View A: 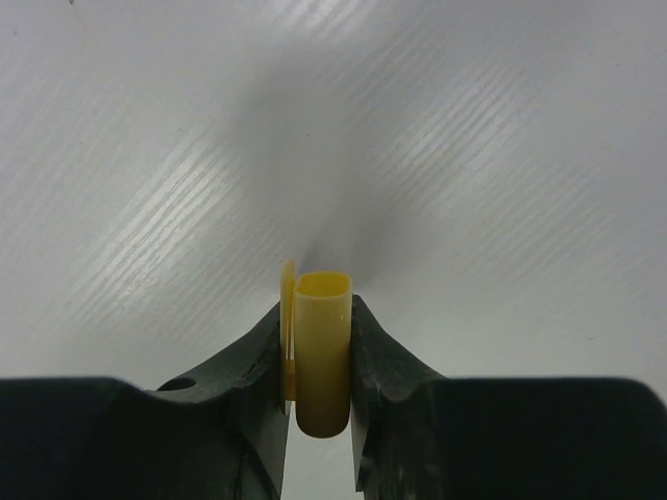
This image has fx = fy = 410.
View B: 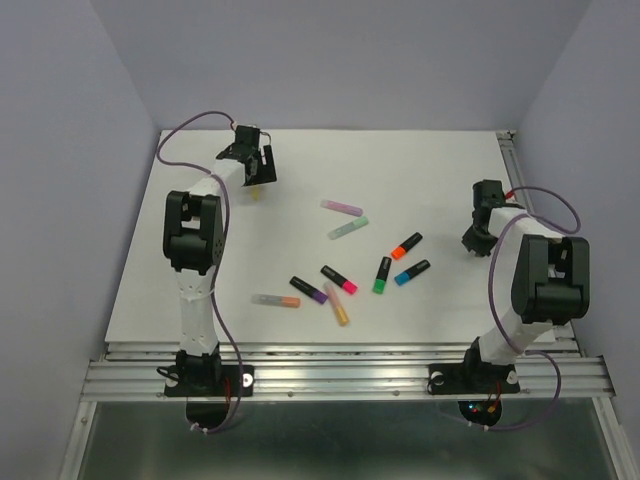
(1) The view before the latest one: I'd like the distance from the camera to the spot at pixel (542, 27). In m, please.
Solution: Close to 0.128 m.
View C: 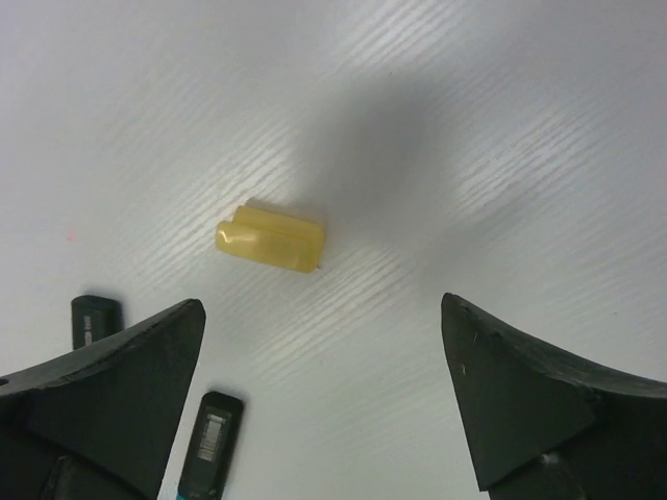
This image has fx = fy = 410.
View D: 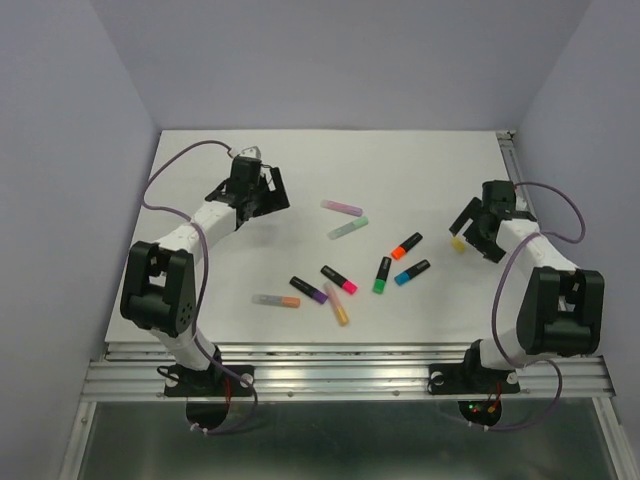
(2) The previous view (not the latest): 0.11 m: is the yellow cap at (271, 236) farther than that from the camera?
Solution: Yes
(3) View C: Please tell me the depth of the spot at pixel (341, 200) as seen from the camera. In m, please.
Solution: The depth is 0.184 m.
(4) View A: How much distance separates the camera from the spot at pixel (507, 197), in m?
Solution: Looks like 0.149 m.
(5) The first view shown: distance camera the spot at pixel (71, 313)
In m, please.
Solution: 0.156 m from the camera.
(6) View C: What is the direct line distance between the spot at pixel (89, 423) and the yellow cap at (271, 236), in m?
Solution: Close to 0.106 m.
